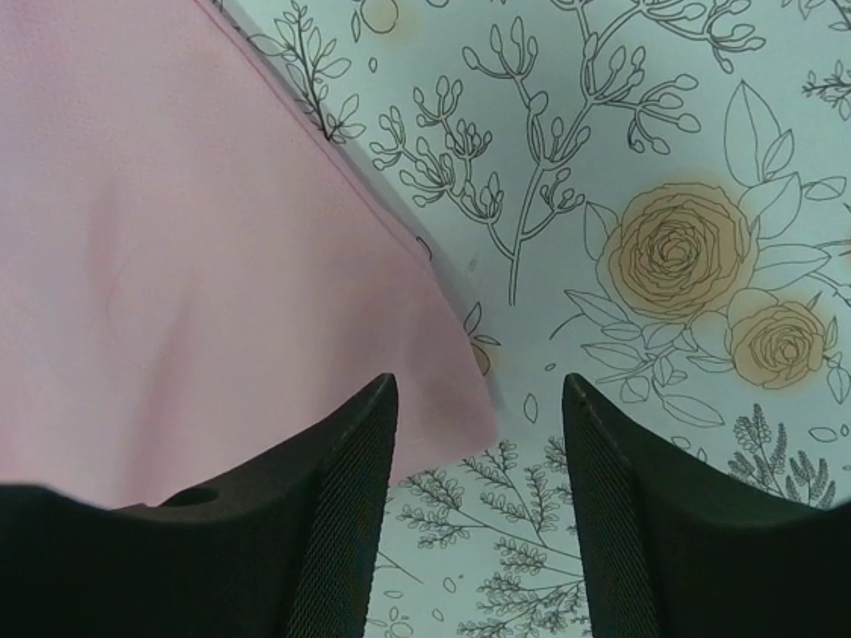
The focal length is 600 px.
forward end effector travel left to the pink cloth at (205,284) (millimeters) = 32
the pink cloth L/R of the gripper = left
